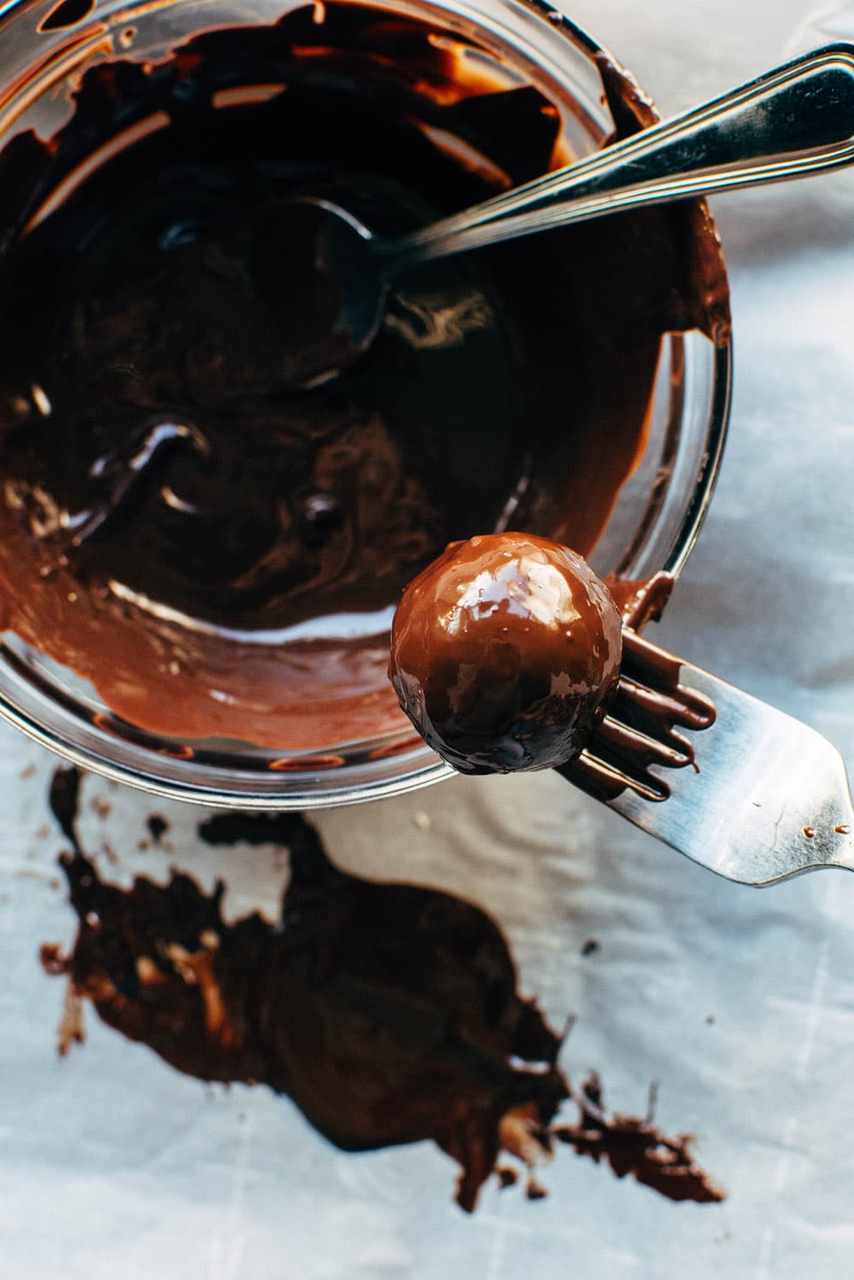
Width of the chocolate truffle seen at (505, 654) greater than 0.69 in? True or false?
True.
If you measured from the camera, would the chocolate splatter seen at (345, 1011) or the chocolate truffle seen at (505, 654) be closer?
The chocolate truffle sits closer.
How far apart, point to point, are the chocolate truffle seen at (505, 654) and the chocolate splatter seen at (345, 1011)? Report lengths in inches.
approx 4.2 in
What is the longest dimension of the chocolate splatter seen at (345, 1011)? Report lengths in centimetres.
I'd put the chocolate splatter seen at (345, 1011) at 13.1 cm.
